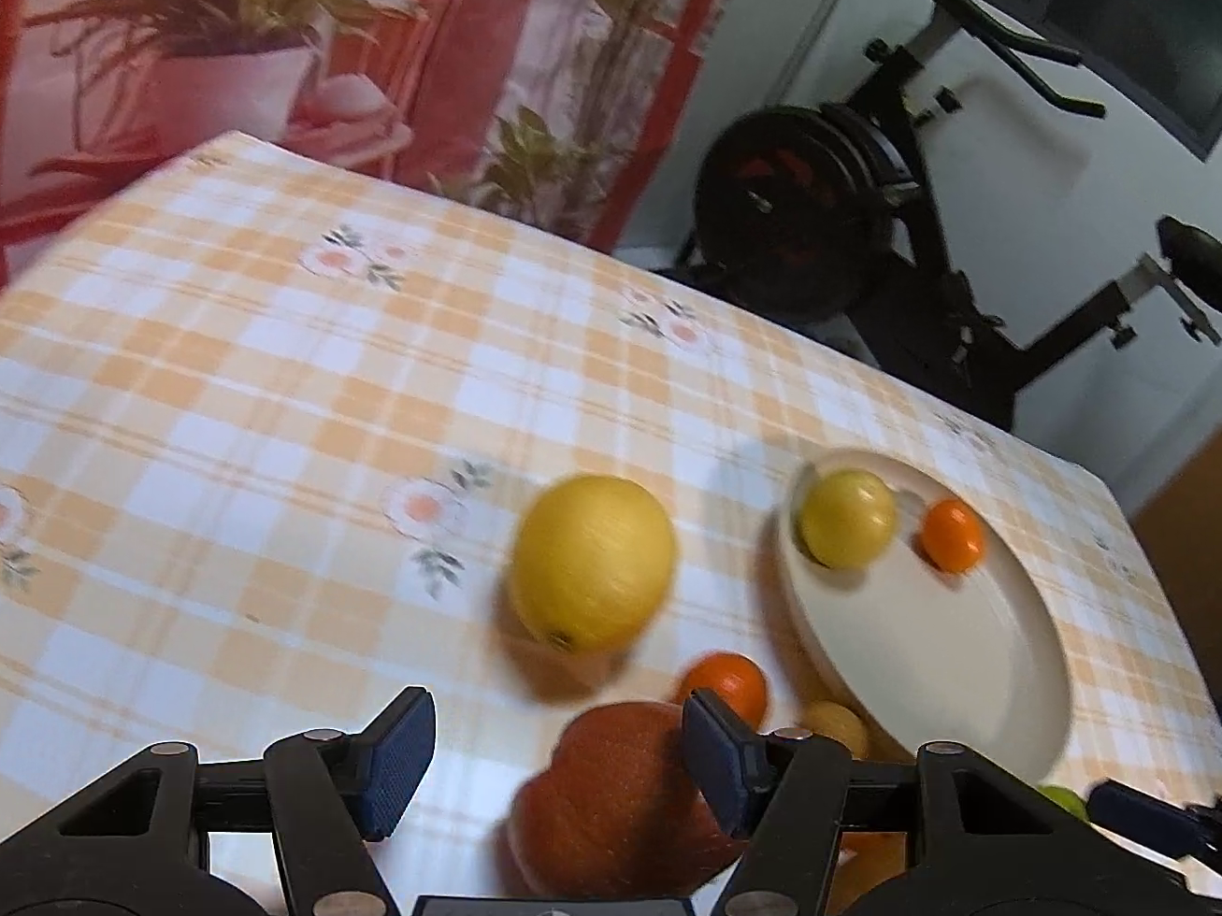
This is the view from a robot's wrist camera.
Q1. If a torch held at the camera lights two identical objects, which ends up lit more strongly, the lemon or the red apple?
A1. The red apple

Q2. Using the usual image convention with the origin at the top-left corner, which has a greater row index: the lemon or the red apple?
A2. The red apple

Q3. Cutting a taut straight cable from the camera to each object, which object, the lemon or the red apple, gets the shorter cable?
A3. The red apple

